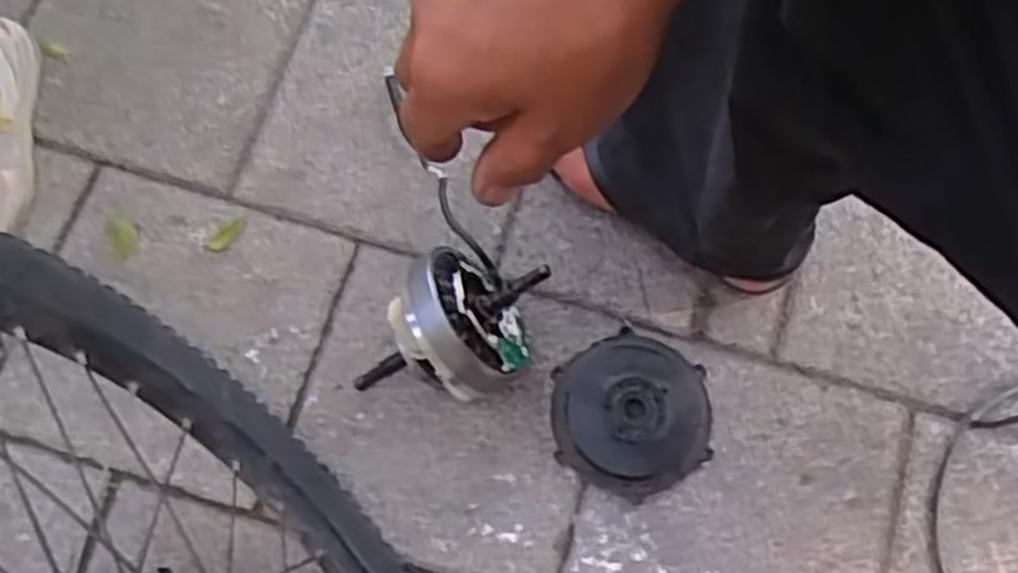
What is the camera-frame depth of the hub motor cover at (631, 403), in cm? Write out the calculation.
Edge pixels: (628, 326), (628, 499)
True span across the view: about 14.4 cm
Apparent span = 499 - 326 = 173 px
Focal length: about 930 px
Distance from the camera = focal length * true span / apparent span = 930 * 14.4 / 173 = 77.4 cm
